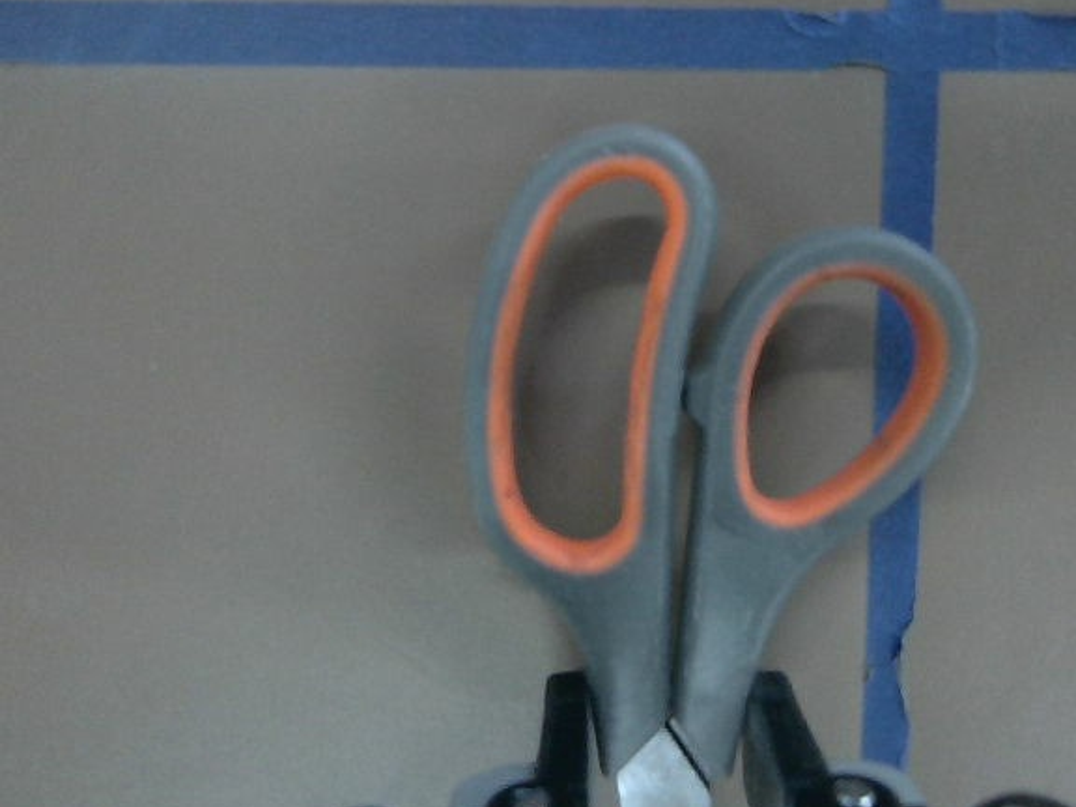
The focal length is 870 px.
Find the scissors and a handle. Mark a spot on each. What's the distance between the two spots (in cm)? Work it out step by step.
Scissors: pixel (669, 699), depth ≈ 15.0 cm
Handle: pixel (608, 581), depth ≈ 14.5 cm
Difference in the image plane ≈ 2.4 cm
Depth difference = 15.0 - 14.5 = 0.5 cm
Distance = sqrt(difference in the image plane^2 + depth difference^2) = sqrt(2.4^2 + 0.5^2) = 2.5 cm
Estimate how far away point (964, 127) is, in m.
0.154
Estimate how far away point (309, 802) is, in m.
0.166
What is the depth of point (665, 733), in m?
0.149
